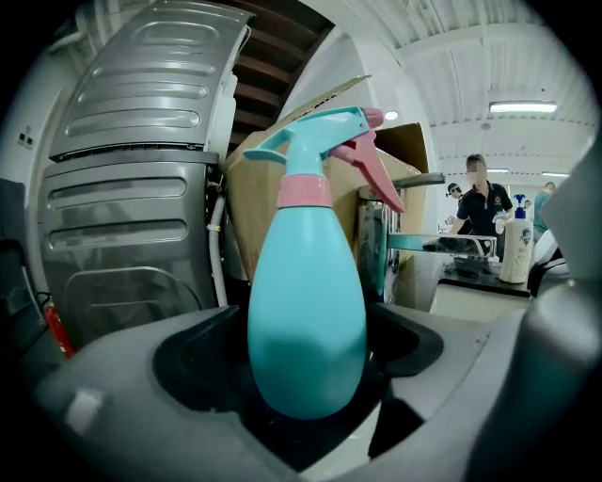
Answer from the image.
Quick one: the spot at pixel 229,203 nearer the lens than the spot at pixel 310,128? Answer yes or no.
no
which one closer to camera, the spot at pixel 280,168 or the spot at pixel 381,252?
Closer: the spot at pixel 381,252
How much farther into the scene does the spot at pixel 223,285 lie than the spot at pixel 255,152? Round it.
26 cm.
